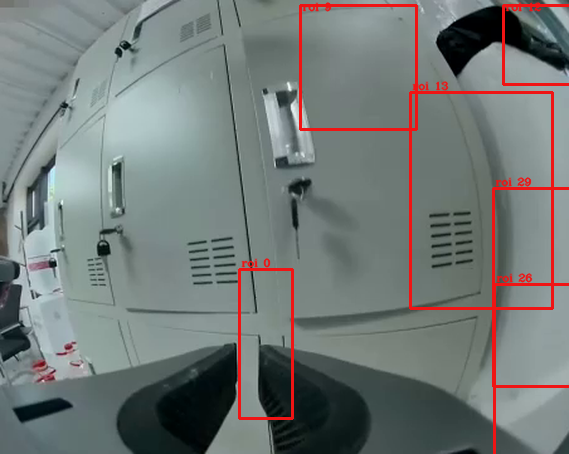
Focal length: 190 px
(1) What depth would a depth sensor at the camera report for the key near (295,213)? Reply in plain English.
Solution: It's 22.0 centimeters away.
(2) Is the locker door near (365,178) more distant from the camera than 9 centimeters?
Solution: yes
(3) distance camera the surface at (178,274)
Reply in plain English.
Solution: Somewhere near 24.2 centimeters.
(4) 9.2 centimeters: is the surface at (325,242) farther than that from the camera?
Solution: yes
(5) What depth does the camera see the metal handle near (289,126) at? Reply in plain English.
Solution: 22.9 centimeters.
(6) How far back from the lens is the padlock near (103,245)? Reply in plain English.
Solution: 21.9 centimeters.
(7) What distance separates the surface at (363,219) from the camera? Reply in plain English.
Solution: About 21.5 centimeters.
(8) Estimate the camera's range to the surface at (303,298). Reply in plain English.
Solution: Approximately 21.5 centimeters.
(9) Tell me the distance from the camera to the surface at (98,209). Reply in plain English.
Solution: The depth is 26.9 centimeters.
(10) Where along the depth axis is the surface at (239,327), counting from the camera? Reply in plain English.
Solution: The depth is 23.1 centimeters.
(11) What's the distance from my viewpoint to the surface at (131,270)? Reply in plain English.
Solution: Close to 25.1 centimeters.
